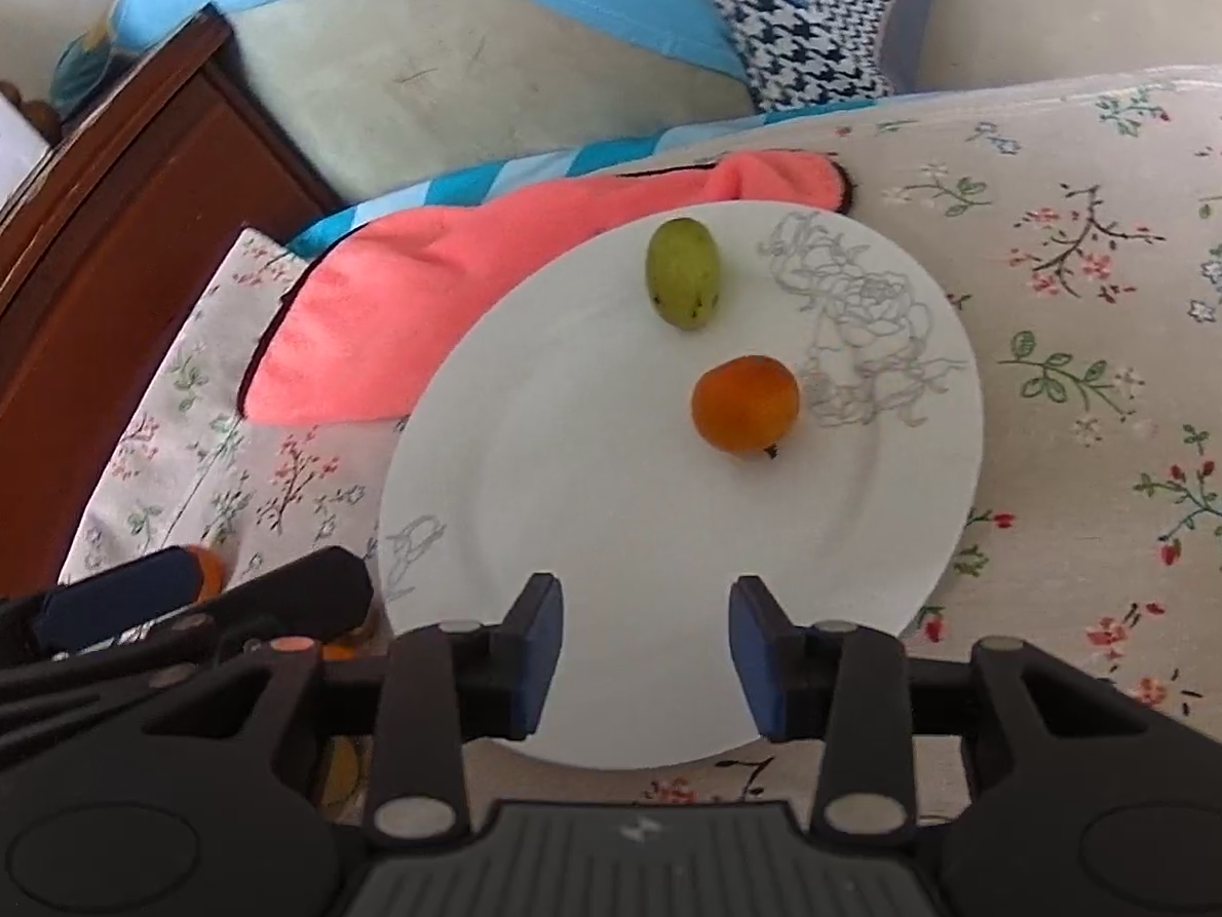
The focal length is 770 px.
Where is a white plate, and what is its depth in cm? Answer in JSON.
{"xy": [548, 448], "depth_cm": 26.9}
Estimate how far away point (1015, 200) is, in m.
0.25
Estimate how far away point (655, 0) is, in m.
0.33
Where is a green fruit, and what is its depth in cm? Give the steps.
Position in the image: (680, 267)
Opposite edges: (683, 218), (683, 329)
Span in the image = 329 − 218 = 111 px
Actual span ≈ 3.9 cm
Depth = focal length × actual span / span in the image = 770 × 3.9 / 111 = 27.1 cm
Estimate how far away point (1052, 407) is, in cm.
20.2
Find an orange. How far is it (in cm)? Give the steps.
Position in the image: (742, 406)
Opposite edges: (691, 401), (799, 407)
Span in the image = √((799 − 691)² + (407 − 401)²) = 108 px
Actual span ≈ 3.2 cm
Depth = focal length × actual span / span in the image = 770 × 3.2 / 108 = 22.8 cm
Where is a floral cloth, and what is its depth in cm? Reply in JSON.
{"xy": [1199, 518], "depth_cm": 16.3}
